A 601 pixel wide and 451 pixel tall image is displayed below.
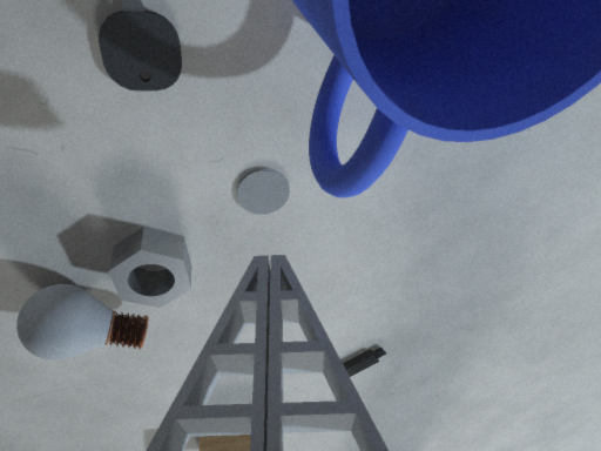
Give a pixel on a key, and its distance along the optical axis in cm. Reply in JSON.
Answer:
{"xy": [140, 48], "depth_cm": 15.2}

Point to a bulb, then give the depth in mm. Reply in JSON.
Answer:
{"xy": [74, 323], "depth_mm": 191}

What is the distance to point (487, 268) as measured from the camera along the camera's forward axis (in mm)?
264

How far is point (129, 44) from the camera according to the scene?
5.91 inches

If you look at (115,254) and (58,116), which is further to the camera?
(115,254)

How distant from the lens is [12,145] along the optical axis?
0.167 m

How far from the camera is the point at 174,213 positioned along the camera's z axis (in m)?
0.199

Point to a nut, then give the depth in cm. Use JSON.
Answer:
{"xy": [148, 281], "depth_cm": 21.1}

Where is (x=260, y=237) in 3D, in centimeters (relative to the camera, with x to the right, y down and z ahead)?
(-2.0, 0.6, 21.7)

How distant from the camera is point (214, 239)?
212 mm

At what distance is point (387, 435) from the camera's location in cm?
37.6

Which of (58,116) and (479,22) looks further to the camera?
(58,116)

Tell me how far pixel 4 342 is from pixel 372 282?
0.649 feet

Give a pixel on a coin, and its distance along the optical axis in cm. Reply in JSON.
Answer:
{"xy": [263, 190], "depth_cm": 19.8}

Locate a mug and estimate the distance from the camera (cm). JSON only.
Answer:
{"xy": [445, 73], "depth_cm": 13.3}

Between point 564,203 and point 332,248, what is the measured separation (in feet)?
0.429

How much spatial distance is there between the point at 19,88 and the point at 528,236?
0.256 metres

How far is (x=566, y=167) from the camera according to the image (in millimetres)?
226

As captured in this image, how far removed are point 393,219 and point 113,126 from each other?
0.449 feet

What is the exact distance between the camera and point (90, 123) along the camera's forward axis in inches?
6.59

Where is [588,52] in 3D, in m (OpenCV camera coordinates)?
(0.069, -0.042, 0.106)

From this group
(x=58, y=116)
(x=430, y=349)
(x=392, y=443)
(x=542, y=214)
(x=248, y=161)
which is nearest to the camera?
(x=58, y=116)

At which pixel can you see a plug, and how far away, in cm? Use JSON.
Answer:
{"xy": [363, 361], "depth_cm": 29.0}
